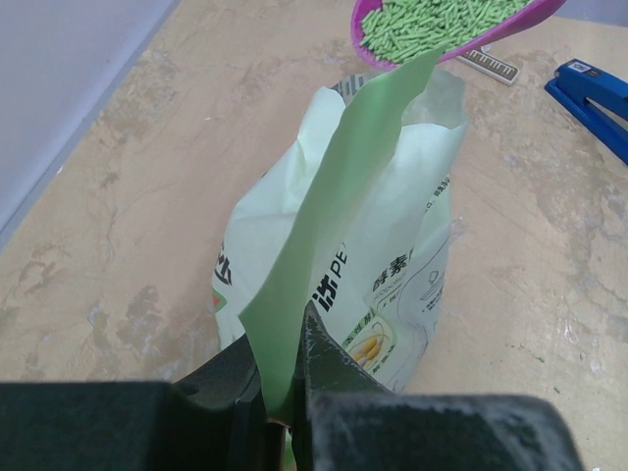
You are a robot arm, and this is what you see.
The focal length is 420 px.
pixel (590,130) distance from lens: 46.5 centimetres
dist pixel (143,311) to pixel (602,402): 41.8 centimetres
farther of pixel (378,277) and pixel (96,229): Pixel (96,229)
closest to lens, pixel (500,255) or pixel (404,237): Pixel (404,237)
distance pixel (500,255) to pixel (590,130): 19.4 centimetres
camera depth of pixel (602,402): 34.5 centimetres
